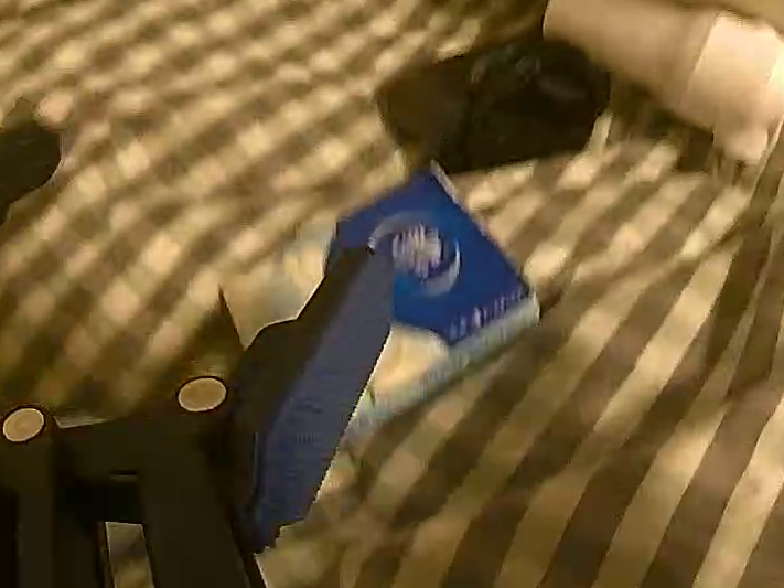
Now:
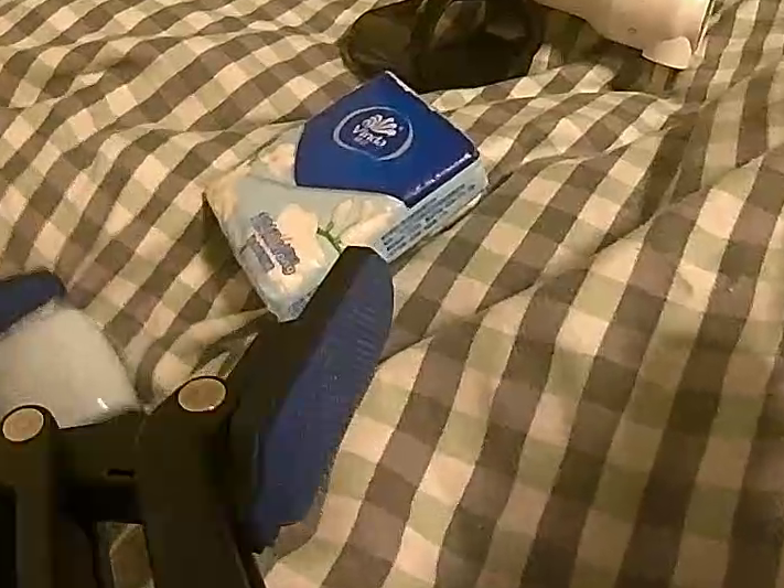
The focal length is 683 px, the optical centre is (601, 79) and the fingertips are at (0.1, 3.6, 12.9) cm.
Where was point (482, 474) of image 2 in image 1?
out of view
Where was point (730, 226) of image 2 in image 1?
out of view
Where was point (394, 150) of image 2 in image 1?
[437, 278]
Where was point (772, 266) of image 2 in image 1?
out of view
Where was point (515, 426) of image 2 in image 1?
out of view
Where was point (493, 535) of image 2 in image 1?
out of view
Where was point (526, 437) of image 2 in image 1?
out of view
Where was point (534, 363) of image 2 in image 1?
[584, 557]
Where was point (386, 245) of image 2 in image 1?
[424, 383]
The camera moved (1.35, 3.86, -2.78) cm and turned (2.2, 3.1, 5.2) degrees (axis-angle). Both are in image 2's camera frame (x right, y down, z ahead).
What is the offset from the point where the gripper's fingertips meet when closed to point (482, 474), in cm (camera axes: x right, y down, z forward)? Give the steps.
Same point in image 1: out of view, so can't triangulate
Estimated depth ~ 11.9 cm
Right of the camera ~ -2.4 cm
Down from the camera ~ 7.9 cm
Offset = (right, down, depth) - fingertips = (-2.4, 7.9, 11.9) - (0.1, 3.6, 12.9) = (-2.5, 4.3, -1.0) cm
Between the fingers? no
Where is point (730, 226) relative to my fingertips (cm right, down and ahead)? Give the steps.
Same point in image 1: out of view, so can't triangulate
Estimated depth ~ 15.5 cm
Right of the camera = (x - centre x) * depth / focal length = (730 - 601) * 15.5 / 683 = 2.9 cm
Down from the camera = (y - centre y) * depth / focal length = (226 - 79) * 15.5 / 683 = 3.3 cm
Offset = (right, down, depth) - fingertips = (2.9, 3.3, 15.5) - (0.1, 3.6, 12.9) = (2.8, -0.3, 2.6) cm
Between the fingers? no
